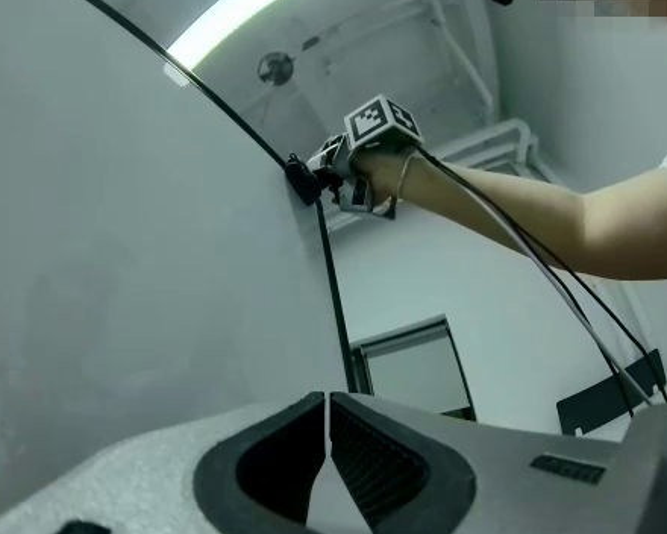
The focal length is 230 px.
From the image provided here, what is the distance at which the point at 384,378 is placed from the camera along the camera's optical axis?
1708mm

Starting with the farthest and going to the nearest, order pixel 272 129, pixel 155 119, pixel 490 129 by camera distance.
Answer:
pixel 272 129 > pixel 490 129 > pixel 155 119

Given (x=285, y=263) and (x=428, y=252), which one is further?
(x=428, y=252)

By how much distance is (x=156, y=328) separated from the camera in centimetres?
11.9

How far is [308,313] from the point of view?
267 millimetres

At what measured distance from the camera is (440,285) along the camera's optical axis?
1678 mm

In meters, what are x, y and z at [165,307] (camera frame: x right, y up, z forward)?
(-0.109, -0.025, 0.127)

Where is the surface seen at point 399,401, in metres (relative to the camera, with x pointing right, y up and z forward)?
(0.522, -1.038, 1.574)

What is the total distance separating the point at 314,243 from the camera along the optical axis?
0.367 metres

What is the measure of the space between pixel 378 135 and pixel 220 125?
0.207m

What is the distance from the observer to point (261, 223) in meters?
0.254

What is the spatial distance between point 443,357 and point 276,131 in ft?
8.420

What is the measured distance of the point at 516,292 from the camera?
1.394 m

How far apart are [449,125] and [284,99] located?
5.172 ft

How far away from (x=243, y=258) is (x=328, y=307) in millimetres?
152

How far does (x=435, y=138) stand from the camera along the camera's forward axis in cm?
190.1

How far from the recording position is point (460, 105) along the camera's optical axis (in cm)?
184.1

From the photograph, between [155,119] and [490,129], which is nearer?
[155,119]

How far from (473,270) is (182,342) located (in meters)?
1.884

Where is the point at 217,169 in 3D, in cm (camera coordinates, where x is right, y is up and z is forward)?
(-12.2, 10.6, 21.8)

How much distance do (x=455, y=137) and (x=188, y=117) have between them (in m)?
2.351

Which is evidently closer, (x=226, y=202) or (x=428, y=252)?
(x=226, y=202)

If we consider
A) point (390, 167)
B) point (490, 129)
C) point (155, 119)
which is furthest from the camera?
point (490, 129)
